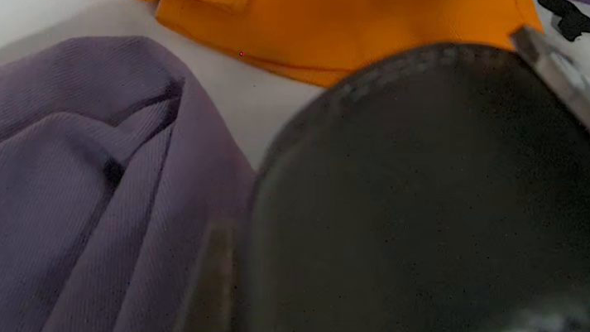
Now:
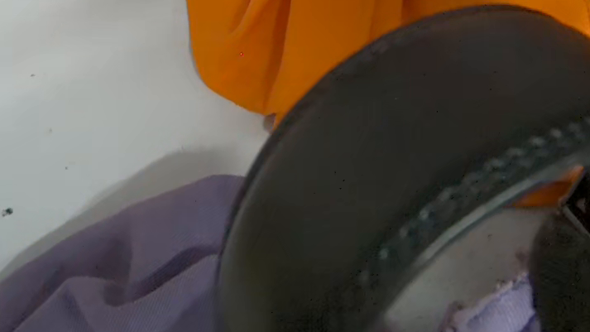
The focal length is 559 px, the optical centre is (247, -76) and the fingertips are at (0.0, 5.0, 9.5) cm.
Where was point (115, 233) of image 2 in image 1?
out of view
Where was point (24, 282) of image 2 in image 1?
out of view
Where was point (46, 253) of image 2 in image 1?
out of view
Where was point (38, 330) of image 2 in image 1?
out of view
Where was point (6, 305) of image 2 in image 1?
out of view
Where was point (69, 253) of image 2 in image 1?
out of view
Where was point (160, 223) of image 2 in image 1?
[0, 87]
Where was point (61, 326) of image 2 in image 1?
out of view
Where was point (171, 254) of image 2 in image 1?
[10, 118]
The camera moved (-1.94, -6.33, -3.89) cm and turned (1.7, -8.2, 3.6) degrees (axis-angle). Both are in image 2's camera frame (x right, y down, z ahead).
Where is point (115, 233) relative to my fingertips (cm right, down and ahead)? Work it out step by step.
Same point in image 1: out of view, so can't triangulate
Depth ≈ 29.4 cm
Right of the camera ≈ -6.9 cm
Down from the camera ≈ 15.3 cm
Offset = (right, down, depth) - fingertips = (-6.9, 15.3, 29.4) - (0.0, 5.0, 9.5) = (-6.9, 10.3, 19.9) cm
Between the fingers? no
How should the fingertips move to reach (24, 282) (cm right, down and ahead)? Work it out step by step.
Same point in image 1: out of view, so can't triangulate
Depth ≈ 29.7 cm
Right of the camera ≈ -11.9 cm
Down from the camera ≈ 17.9 cm
Offset = (right, down, depth) - fingertips = (-11.9, 17.9, 29.7) - (0.0, 5.0, 9.5) = (-11.9, 12.9, 20.2) cm
Between the fingers? no
